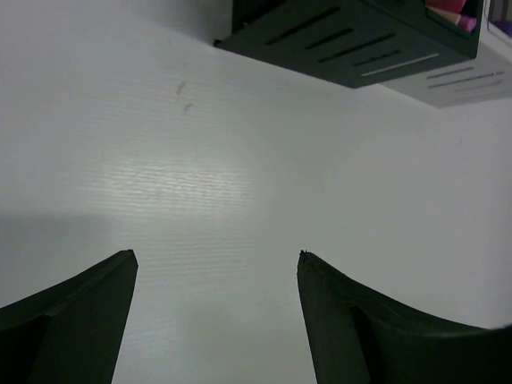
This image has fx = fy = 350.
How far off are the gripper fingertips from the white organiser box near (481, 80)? 40.9 cm
